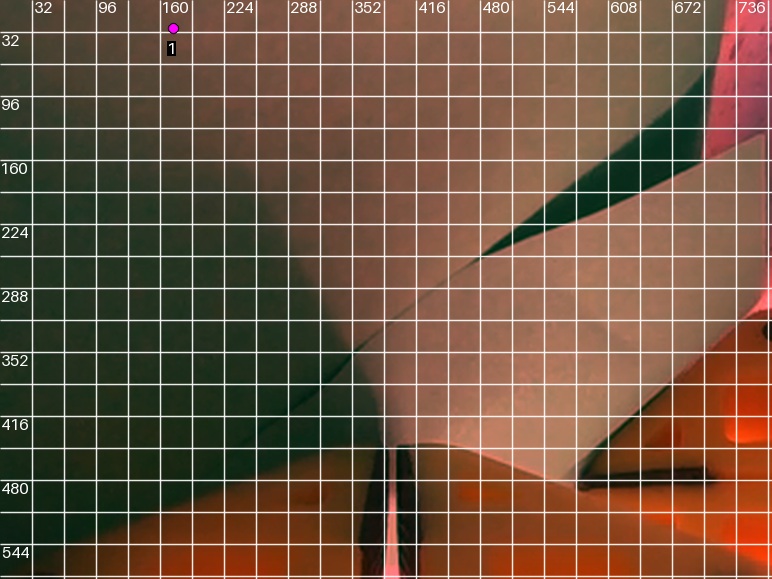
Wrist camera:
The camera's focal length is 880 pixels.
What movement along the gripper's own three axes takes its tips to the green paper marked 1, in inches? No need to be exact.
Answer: left: 1 inch, up: 2 inches, back: 1 inch
